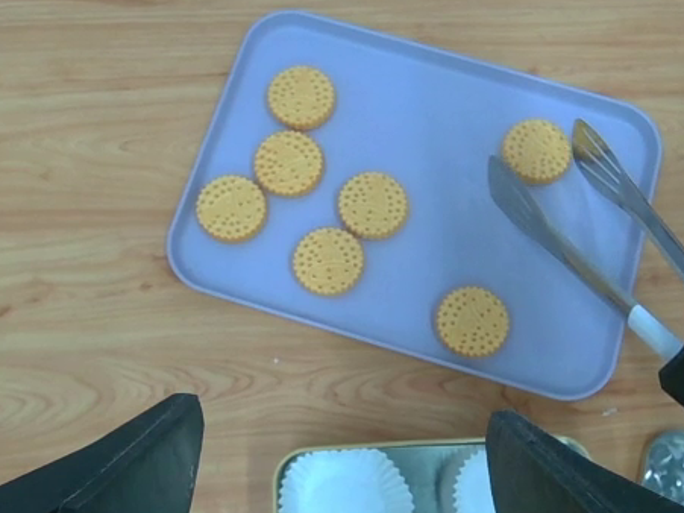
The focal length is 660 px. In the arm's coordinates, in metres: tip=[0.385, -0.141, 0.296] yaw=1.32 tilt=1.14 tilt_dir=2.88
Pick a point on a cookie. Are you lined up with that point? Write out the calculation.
Cookie: at (372, 196)
Going straight down, the gripper lands at: (339, 478)
Offset right in the picture ~ 0.019 m
Offset up in the picture ~ 0.190 m
Picture right, in the arm's axes = (cos(yaw), sin(yaw)) = (cos(1.32), sin(1.32)) = (0.248, 0.969)
Picture up, in the arm's axes = (-sin(yaw), cos(yaw)) = (-0.969, 0.248)
Move = offset right * picture right + offset up * picture up = 0.019 * (0.248, 0.969) + 0.190 * (-0.969, 0.248) = (-0.179, 0.066) m
Goal = tip + move = (0.385, -0.141) + (-0.179, 0.066) = (0.206, -0.075) m
Length of the move = sqrt((-0.179)**2 + 0.066**2) = 0.191 m
Lined up (within 0.02 m)? 0.191 >= 0.02, so no
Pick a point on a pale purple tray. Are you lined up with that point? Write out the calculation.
Pale purple tray: at (434, 102)
Going straight down, the gripper lands at: (339, 478)
Offset right in the picture ~ 0.063 m
Offset up in the picture ~ 0.268 m
Picture right, in the arm's axes = (cos(yaw), sin(yaw)) = (cos(1.32), sin(1.32)) = (0.248, 0.969)
Picture up, in the arm's axes = (-sin(yaw), cos(yaw)) = (-0.969, 0.248)
Move = offset right * picture right + offset up * picture up = 0.063 * (0.248, 0.969) + 0.268 * (-0.969, 0.248) = (-0.244, 0.128) m
Goal = tip + move = (0.385, -0.141) + (-0.244, 0.128) = (0.141, -0.013) m
Length of the move = sqrt((-0.244)**2 + 0.128**2) = 0.276 m
Lined up (within 0.02 m)? 0.276 >= 0.02, so no
